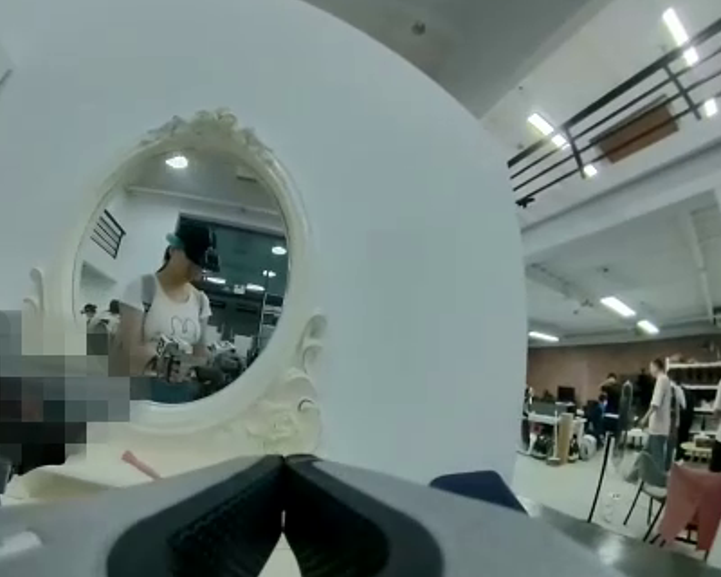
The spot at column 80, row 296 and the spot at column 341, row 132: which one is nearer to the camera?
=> The spot at column 80, row 296.
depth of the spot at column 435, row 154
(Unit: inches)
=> About 35.1 inches.
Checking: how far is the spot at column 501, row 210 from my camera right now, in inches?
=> About 39.9 inches.
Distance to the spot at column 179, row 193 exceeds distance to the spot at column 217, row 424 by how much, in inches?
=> About 4.5 inches.
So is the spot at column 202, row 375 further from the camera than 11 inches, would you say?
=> Yep.
